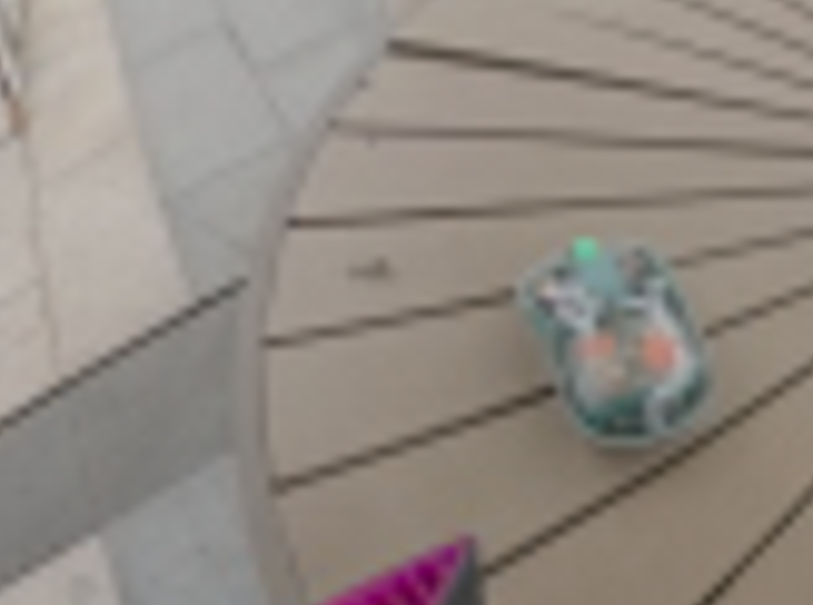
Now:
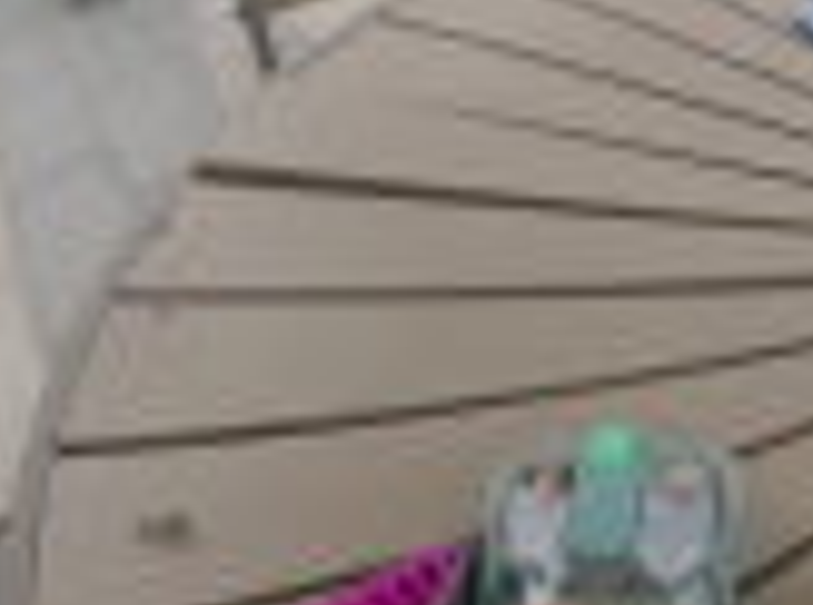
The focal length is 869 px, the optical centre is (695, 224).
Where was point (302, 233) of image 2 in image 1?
[472, 94]
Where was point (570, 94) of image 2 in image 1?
[667, 15]
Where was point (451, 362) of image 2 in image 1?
[572, 180]
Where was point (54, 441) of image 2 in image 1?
[286, 219]
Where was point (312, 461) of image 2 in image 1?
[478, 232]
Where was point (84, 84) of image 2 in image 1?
out of view
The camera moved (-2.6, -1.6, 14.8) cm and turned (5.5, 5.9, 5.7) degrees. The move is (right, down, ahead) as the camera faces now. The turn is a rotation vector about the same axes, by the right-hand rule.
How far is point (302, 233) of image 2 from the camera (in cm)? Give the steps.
In image 1: (472, 94)
Lens distortion: too large to triangulate
Depth ≈ 30.0 cm
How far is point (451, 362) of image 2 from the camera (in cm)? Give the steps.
In image 1: (572, 180)
Lens distortion: too large to triangulate
Depth ≈ 25.5 cm
